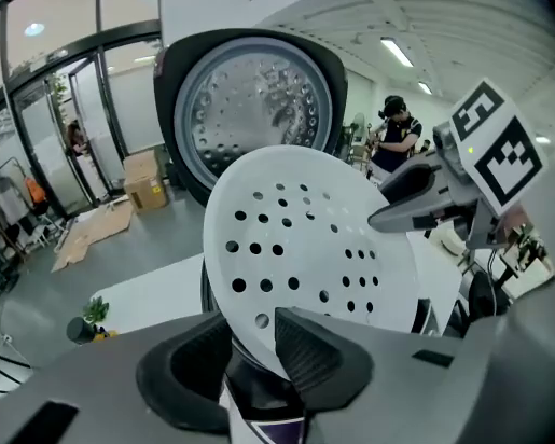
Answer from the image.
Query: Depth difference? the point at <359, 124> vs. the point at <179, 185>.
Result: 1782 millimetres
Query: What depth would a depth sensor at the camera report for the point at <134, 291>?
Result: 314 millimetres
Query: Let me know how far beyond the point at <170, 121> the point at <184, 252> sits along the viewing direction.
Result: 1255 millimetres
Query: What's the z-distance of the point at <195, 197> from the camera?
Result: 216 millimetres
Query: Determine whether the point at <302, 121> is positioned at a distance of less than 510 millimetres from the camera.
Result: yep
